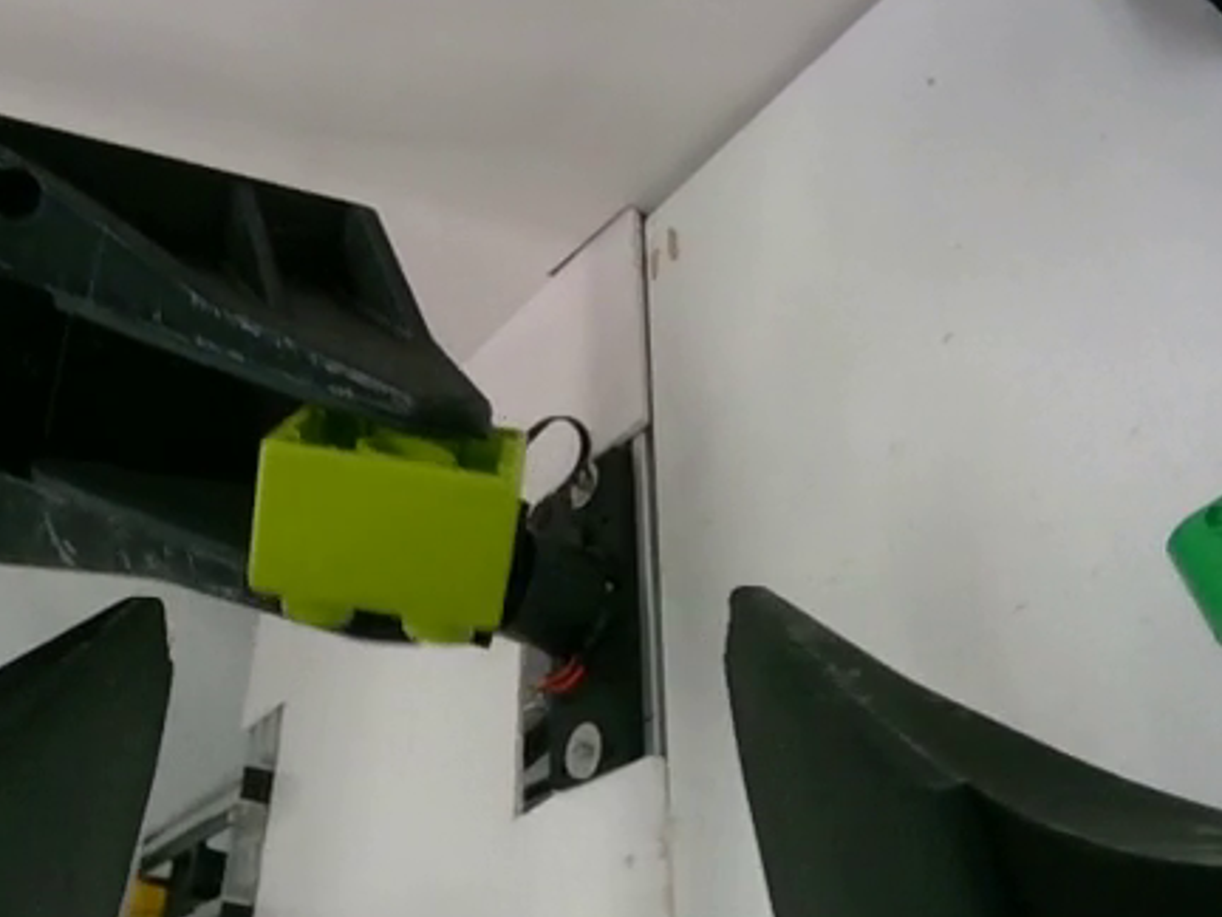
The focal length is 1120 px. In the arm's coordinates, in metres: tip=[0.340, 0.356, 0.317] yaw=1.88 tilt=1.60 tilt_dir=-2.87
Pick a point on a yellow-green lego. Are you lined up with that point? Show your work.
Yellow-green lego: pixel (377, 519)
Going straight down, the gripper lands at: (447, 613)
Error right in the image ~ 0.005 m (measured in the arm's xy plane; from this camera angle, the point appears left of the landing spot)
Error up in the image ~ 0.006 m
Image right, in the arm's axes = (cos(yaw), sin(yaw)) = (cos(1.88), sin(1.88)) = (-0.304, 0.953)
Image up, in the arm's axes = (-sin(yaw), cos(yaw)) = (-0.953, -0.304)
Move = error right * image right + error up * image up = 0.005 * (-0.304, 0.953) + 0.006 * (-0.953, -0.304) = (-0.007, 0.003) m
New position = tip + move = (0.340, 0.356) + (-0.007, 0.003) = (0.333, 0.359) m
Length of the move = sqrt((-0.007)**2 + 0.003**2) = 0.008 m
Lined up (within 0.02 m)? 0.008 < 0.02, so yes
